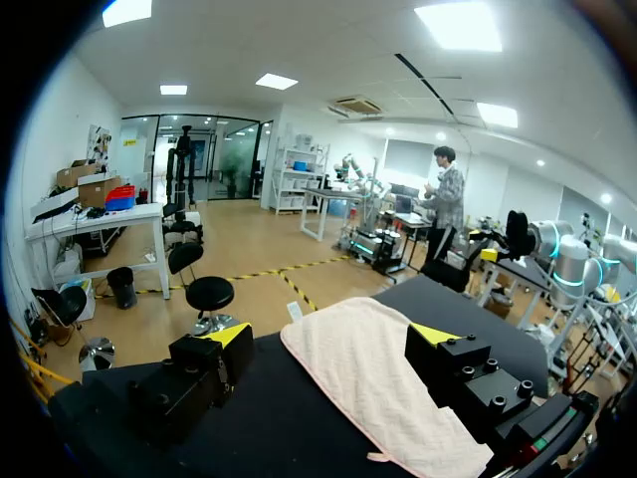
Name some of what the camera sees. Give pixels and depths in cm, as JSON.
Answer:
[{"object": "towel", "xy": [368, 373], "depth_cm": 35.5}]

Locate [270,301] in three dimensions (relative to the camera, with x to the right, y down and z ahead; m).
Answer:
(-0.475, 0.452, 1.683)

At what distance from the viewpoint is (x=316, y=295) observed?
1.89 meters

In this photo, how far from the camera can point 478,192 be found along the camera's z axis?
359.3 cm

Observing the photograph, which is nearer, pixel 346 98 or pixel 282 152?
pixel 346 98

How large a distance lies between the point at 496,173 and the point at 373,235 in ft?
10.98

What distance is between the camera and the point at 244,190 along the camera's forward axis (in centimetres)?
484.9

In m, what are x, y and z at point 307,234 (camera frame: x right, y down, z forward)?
(-0.319, -0.203, 3.358)

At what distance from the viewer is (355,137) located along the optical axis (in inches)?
175.29

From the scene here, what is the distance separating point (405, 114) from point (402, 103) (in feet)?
1.57

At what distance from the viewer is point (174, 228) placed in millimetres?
1920

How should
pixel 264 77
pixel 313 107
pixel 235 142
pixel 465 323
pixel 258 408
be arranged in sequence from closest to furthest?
pixel 258 408 < pixel 465 323 < pixel 264 77 < pixel 313 107 < pixel 235 142

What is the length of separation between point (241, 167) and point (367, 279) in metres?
4.08

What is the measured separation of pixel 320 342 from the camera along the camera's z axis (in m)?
0.42

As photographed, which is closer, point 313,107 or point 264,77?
point 264,77

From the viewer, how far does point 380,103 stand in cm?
285.0

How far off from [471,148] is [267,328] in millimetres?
4801

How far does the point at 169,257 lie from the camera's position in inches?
36.53
